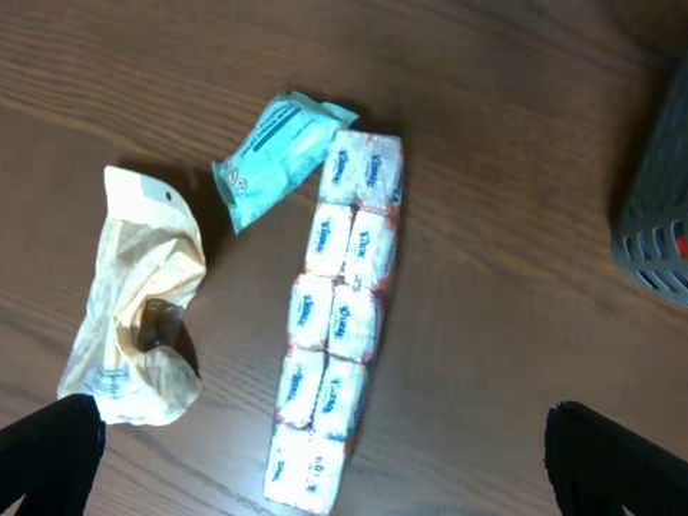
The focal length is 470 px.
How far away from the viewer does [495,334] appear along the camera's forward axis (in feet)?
1.277

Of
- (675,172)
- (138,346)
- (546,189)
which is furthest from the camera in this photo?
(546,189)

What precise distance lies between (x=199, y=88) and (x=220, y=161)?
73 mm

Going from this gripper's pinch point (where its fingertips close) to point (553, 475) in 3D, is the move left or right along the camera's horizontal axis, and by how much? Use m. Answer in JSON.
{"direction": "right", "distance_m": 0.048}

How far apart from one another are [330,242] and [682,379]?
30.2cm

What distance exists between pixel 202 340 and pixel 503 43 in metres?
0.369

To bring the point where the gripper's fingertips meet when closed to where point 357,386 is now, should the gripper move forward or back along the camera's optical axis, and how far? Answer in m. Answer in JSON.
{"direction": "forward", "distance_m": 0.235}

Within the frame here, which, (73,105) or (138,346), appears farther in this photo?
(73,105)

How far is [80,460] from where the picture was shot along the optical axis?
87 mm

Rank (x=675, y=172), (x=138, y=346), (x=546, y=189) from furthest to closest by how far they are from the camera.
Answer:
(x=546, y=189), (x=138, y=346), (x=675, y=172)

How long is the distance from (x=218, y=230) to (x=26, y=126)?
0.718 ft

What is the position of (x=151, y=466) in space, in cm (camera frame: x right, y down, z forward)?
(-16.8, 18.2, 39.7)

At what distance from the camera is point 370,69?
41.4cm

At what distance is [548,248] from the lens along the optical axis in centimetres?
39.3

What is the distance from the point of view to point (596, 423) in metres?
0.082

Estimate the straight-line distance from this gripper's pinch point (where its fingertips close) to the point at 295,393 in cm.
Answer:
23.9

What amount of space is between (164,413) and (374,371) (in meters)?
0.175

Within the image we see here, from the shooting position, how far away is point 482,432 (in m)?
0.383

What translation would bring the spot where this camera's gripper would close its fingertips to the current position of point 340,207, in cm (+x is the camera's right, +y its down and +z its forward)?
(0.3, -7.0, 23.8)

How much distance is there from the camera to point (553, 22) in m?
0.408

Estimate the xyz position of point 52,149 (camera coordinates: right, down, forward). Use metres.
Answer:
(-0.277, -0.103, 0.426)

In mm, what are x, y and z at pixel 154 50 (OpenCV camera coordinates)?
(-179, -195, 428)

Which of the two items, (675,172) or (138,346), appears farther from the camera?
(138,346)

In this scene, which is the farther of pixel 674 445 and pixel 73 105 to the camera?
pixel 73 105

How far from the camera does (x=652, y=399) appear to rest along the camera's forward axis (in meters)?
0.378

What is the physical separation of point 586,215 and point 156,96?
0.393m

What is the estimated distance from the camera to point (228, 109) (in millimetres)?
418
